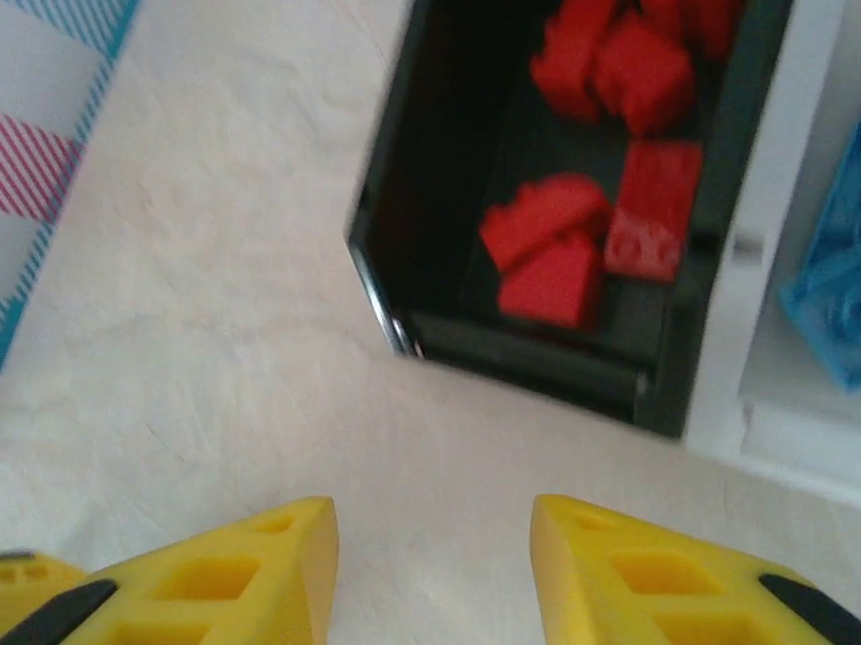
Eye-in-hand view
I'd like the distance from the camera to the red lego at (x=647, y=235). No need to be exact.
Estimated at 19 centimeters.

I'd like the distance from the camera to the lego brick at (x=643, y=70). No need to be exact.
Estimated at 19 centimeters.

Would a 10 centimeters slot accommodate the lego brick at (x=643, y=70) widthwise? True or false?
True.

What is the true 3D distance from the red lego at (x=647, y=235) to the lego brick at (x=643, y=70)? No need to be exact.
I'd say 6 centimeters.

